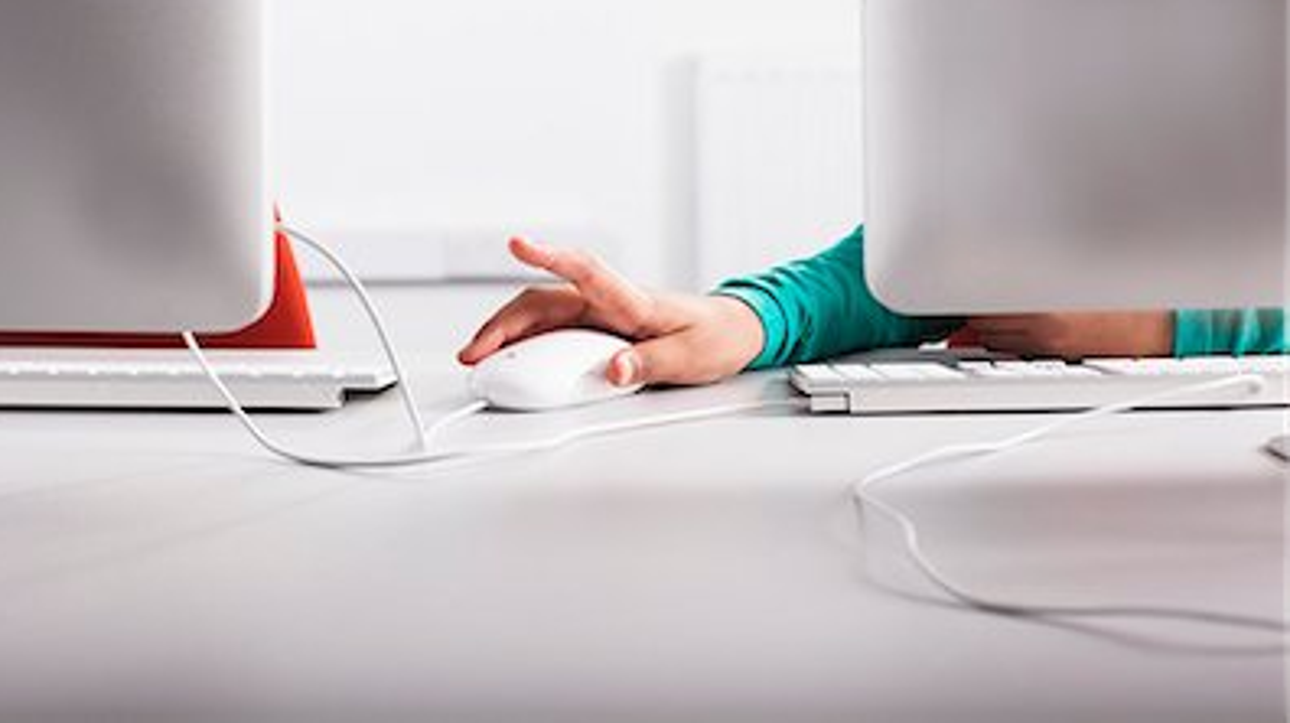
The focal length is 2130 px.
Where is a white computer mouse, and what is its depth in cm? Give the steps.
Position in the image: (548, 372)
Edges: (470, 385), (627, 346)
Size in pixels = √((627 − 470)² + (385 − 346)²) = 162 px
True size ≈ 10.5 cm
Depth = focal length × true size / size in pixels = 2130 × 10.5 / 162 = 138.1 cm
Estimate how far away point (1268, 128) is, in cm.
107.5
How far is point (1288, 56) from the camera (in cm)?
107.3
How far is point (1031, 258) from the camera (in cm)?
108.8
